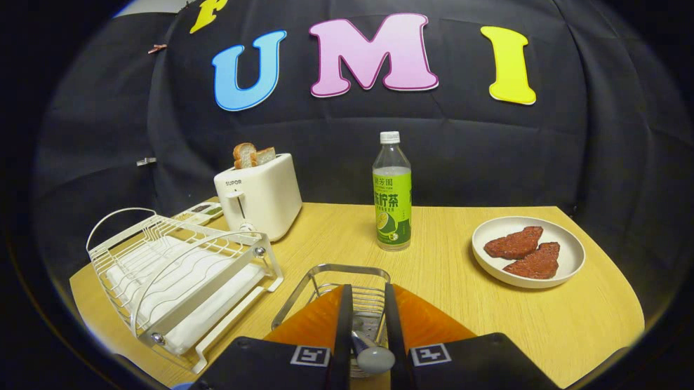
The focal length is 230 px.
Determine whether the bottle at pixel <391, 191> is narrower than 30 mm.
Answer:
No
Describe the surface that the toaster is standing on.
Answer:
It is standing on a light wood-coloured tabletop.
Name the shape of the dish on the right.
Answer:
Round
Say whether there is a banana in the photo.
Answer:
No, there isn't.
